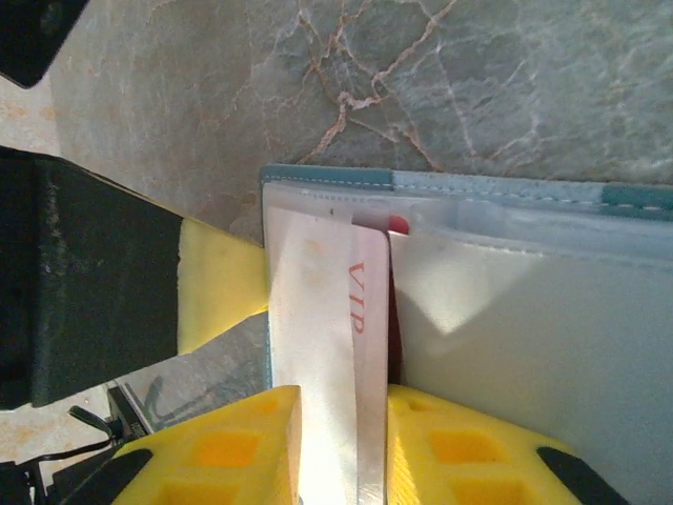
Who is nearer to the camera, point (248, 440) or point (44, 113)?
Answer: Point (248, 440).
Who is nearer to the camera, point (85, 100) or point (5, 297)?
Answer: Point (5, 297).
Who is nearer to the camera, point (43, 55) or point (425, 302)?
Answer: Point (425, 302).
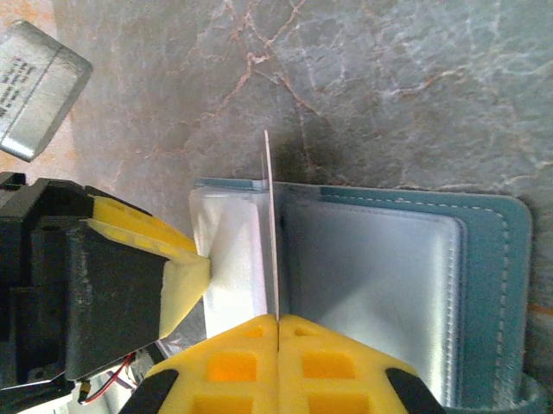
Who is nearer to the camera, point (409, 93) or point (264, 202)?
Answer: Point (409, 93).
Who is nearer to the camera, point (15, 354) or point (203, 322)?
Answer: Point (15, 354).
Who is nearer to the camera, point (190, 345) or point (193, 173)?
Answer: Point (193, 173).
